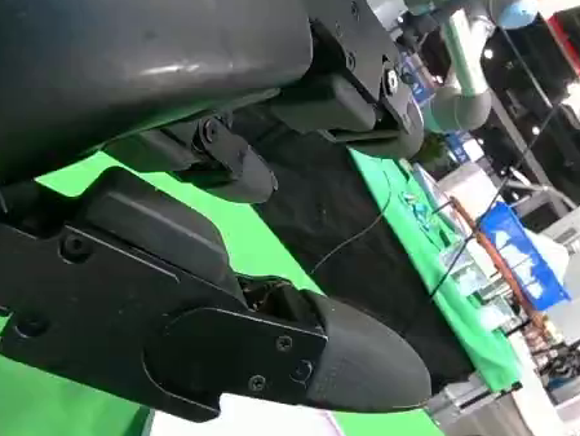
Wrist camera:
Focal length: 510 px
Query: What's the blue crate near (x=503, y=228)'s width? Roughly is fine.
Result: 6 centimeters.
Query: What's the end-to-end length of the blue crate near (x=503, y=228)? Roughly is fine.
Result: 22 centimeters.
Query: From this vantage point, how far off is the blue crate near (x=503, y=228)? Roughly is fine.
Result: 103 centimeters.
